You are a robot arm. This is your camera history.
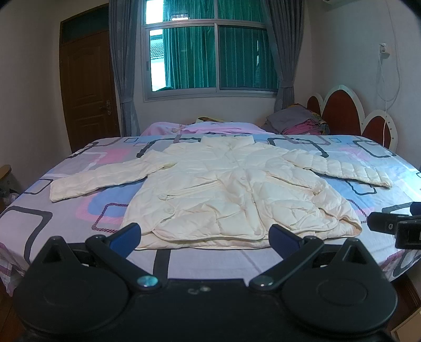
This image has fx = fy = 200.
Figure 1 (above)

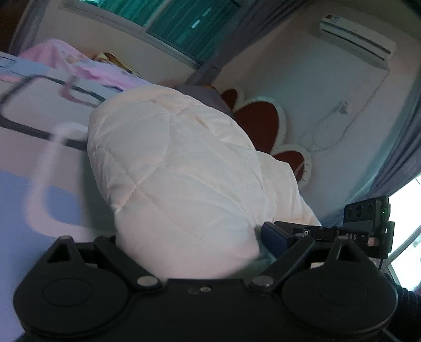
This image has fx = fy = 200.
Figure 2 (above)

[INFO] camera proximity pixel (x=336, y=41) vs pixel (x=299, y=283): pixel (x=299, y=283)
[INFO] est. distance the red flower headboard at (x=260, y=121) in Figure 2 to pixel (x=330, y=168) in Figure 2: 0.759 m
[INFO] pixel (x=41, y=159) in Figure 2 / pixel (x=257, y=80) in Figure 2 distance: 2.105 m
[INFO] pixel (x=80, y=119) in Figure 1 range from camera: 1.990 m
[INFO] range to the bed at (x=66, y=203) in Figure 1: 0.432 m
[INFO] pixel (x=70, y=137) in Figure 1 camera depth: 2.084 m
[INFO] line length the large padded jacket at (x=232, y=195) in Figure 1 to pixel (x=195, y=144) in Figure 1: 0.378 m
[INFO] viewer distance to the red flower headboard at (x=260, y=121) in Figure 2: 1.680 m
